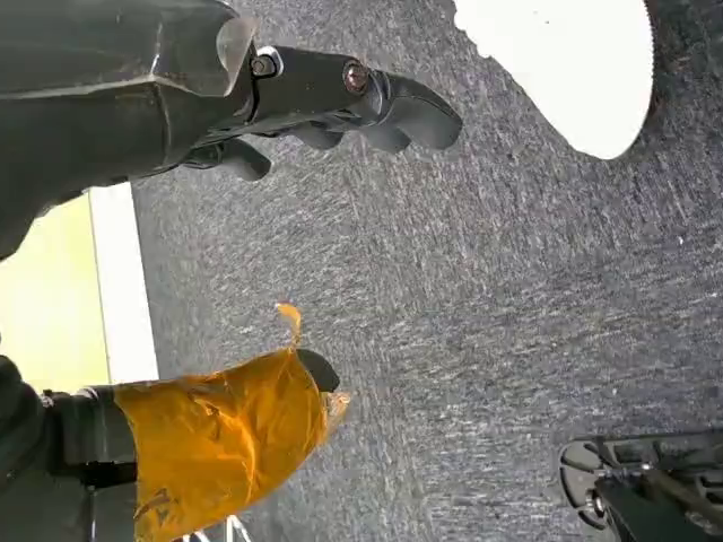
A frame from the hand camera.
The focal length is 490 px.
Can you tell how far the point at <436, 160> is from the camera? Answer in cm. 66.2 cm
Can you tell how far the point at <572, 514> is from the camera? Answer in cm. 55.3 cm
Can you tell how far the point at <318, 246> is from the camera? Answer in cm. 82.0 cm
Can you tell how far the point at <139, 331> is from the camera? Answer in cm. 126.0 cm
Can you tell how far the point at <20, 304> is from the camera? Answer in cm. 110.7 cm
